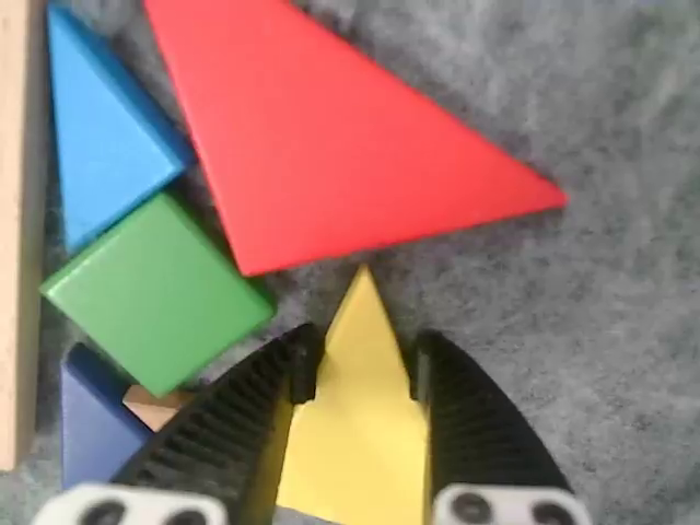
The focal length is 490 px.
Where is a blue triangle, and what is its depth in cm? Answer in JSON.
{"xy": [104, 130], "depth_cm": 8.9}
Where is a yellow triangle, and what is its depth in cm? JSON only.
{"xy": [356, 438], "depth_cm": 12.3}
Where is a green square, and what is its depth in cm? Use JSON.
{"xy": [154, 290], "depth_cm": 10.2}
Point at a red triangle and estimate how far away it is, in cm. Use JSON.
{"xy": [327, 142], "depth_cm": 8.8}
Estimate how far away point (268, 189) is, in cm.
9.2
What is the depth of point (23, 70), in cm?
8.3
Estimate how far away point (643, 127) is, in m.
0.10
